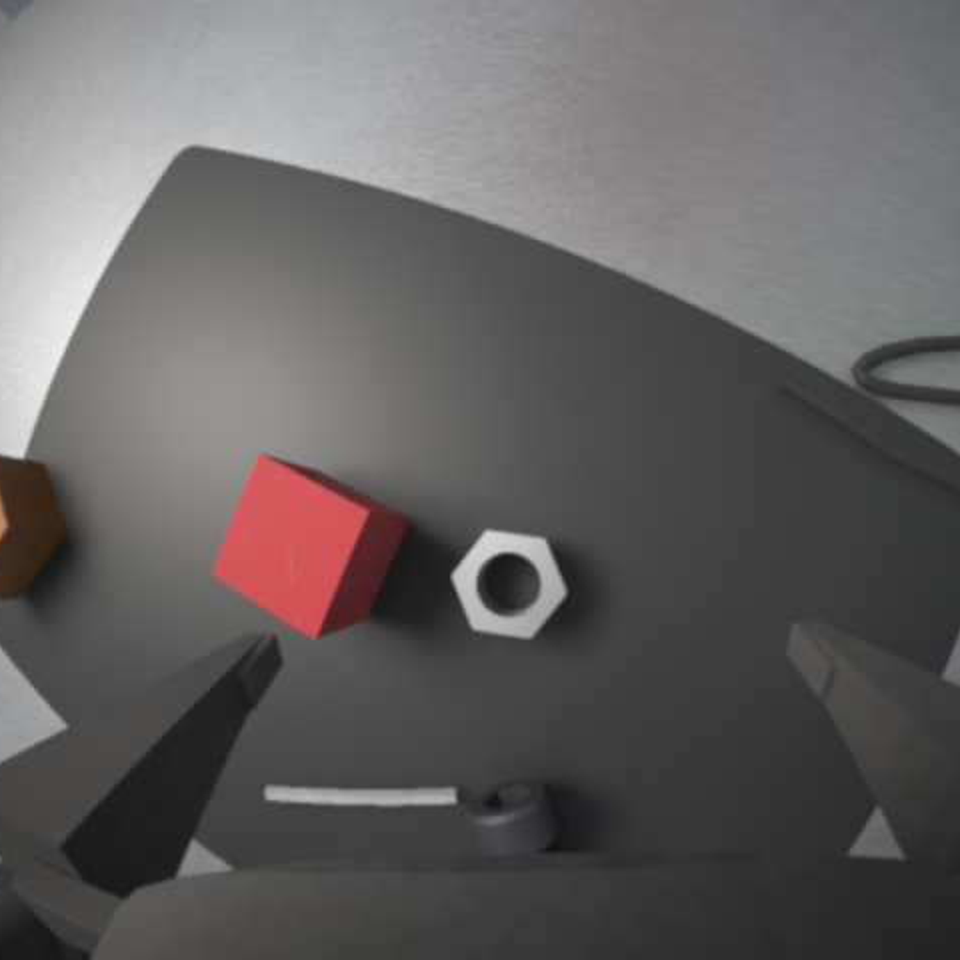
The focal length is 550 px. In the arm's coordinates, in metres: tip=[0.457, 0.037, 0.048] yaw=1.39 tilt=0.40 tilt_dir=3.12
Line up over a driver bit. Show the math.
Driver bit: pixel (365, 797)
Going straight down, the gripper lands at: (549, 608)
Error right in the picture ≈ -0.072 m
Error up in the picture ≈ -0.076 m
Picture right, in the arm's axes = (cos(yaw), sin(yaw)) = (cos(1.39), sin(1.39)) = (0.180, 0.984)
Picture up, in the arm's axes = (-sin(yaw), cos(yaw)) = (-0.984, 0.180)
Move = error right × picture right + error up × picture up = -0.072 × (0.180, 0.984) + (-0.076) × (-0.984, 0.180) = (0.062, -0.085) m
Goal = tip + move = (0.457, 0.037) + (0.062, -0.085) = (0.519, -0.048) m
Length of the move = √(0.062² + (-0.085)²) = 0.105 m
Lined up before moving (within 0.02 m)? 0.105 ≥ 0.02, so no
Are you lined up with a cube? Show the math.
Cube: pixel (309, 547)
Going straight down, the gripper lands at: (549, 608)
Error right in the picture ≈ -0.070 m
Error up in the picture ≈ 0.020 m
Picture right, in the arm's axes = (cos(yaw), sin(yaw)) = (cos(1.39), sin(1.39)) = (0.180, 0.984)
Picture up, in the arm's axes = (-sin(yaw), cos(yaw)) = (-0.984, 0.180)
Move = error right × picture right + error up × picture up = -0.070 × (0.180, 0.984) + 0.020 × (-0.984, 0.180) = (-0.032, -0.065) m
Goal = tip + move = (0.457, 0.037) + (-0.032, -0.065) = (0.425, -0.028) m
Length of the move = √((-0.032)² + (-0.065)²) = 0.072 m
Lined up (within 0.02 m)? 0.072 ≥ 0.02, so no
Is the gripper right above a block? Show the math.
Block: pixel (5, 529)
Going straight down, the gripper lands at: (549, 608)
Error right in the picture ≈ -0.238 m
Error up in the picture ≈ 0.024 m
Picture right, in the arm's axes = (cos(yaw), sin(yaw)) = (cos(1.39), sin(1.39)) = (0.180, 0.984)
Picture up, in the arm's axes = (-sin(yaw), cos(yaw)) = (-0.984, 0.180)
Move = error right × picture right + error up × picture up = -0.238 × (0.180, 0.984) + 0.024 × (-0.984, 0.180) = (-0.066, -0.230) m
Goal = tip + move = (0.457, 0.037) + (-0.066, -0.230) = (0.391, -0.193) m
Length of the move = √((-0.066)² + (-0.230)²) = 0.239 m
Lined up (within 0.02 m)? 0.239 ≥ 0.02, so no
